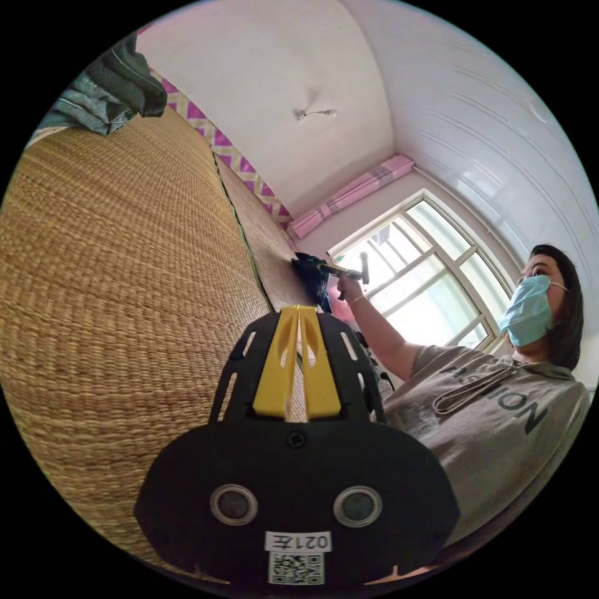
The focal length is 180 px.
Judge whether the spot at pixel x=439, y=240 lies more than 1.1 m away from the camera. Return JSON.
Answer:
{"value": true}
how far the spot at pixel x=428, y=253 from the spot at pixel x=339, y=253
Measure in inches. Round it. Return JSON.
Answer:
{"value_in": 48}
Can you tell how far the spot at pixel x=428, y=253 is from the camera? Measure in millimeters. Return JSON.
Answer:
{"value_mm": 1880}
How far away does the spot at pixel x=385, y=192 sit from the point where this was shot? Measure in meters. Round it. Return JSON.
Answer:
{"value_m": 2.13}
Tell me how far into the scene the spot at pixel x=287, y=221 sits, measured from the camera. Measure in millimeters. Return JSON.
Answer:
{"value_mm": 2580}
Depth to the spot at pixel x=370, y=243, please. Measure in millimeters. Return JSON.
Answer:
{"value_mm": 2252}
